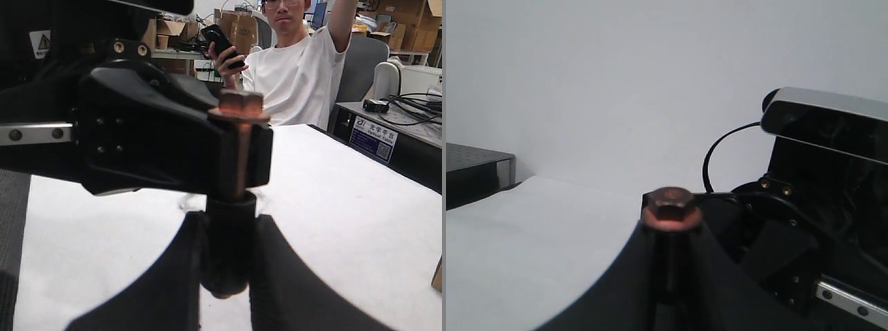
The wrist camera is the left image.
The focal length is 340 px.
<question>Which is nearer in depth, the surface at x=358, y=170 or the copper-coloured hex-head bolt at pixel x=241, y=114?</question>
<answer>The copper-coloured hex-head bolt at pixel x=241, y=114 is nearer.</answer>
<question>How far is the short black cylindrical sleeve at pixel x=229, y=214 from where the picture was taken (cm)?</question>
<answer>10.8 cm.</answer>
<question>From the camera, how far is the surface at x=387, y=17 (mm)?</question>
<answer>About 2573 mm from the camera.</answer>
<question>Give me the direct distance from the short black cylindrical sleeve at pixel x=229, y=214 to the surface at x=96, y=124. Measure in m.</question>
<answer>That's roughly 0.062 m.</answer>
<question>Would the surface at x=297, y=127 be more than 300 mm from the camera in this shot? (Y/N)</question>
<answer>Y</answer>
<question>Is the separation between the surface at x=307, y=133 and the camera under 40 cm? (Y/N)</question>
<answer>N</answer>
